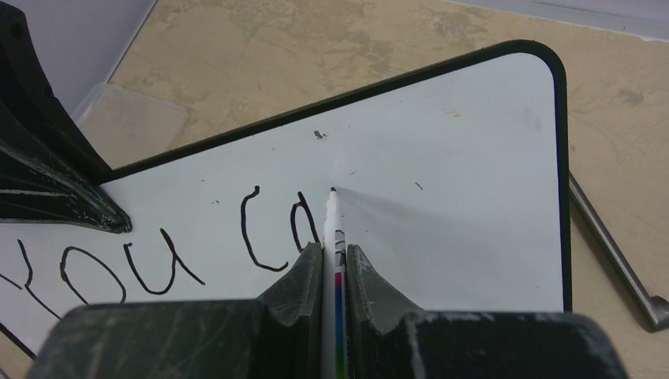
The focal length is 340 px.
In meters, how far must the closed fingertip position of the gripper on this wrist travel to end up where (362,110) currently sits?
0.08

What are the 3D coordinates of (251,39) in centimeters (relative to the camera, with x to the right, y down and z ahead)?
(-13.2, -22.8, 50.4)

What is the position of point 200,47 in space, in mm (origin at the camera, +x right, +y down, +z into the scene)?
(-217, -227, 528)

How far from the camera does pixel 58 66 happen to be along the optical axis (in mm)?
546

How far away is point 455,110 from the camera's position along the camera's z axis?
17.4cm

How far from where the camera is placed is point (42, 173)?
17.7 centimetres

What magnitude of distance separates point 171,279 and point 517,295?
23.2 centimetres

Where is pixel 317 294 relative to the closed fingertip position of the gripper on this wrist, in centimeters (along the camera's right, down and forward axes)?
(-0.4, -0.1, -6.1)

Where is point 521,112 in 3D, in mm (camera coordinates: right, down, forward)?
(92, -42, 173)

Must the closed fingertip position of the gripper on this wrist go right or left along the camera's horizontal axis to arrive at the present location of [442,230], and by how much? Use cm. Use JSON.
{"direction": "right", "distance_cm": 6.3}

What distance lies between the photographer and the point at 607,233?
0.30 metres

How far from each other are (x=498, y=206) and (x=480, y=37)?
29.6 centimetres

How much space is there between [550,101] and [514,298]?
0.13 m

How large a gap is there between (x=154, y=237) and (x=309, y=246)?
13.6 cm

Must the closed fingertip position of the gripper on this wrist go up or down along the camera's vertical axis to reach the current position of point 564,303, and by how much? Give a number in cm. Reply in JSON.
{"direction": "down", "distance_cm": 4.7}

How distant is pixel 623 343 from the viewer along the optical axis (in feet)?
0.97

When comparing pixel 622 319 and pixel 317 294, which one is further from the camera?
pixel 622 319

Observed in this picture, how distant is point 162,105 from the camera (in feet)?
1.70

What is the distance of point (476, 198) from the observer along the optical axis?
0.641 ft

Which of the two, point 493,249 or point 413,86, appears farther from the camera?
point 493,249

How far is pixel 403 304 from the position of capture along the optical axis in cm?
8.4

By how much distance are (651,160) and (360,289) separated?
38.0 cm

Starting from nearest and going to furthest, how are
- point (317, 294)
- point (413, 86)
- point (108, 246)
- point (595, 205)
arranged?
point (317, 294)
point (413, 86)
point (108, 246)
point (595, 205)

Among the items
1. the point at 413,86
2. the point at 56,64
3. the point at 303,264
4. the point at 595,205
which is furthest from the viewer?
the point at 56,64

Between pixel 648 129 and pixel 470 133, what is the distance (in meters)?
0.28

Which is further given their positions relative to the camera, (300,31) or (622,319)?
(300,31)

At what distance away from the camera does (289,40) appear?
483 mm
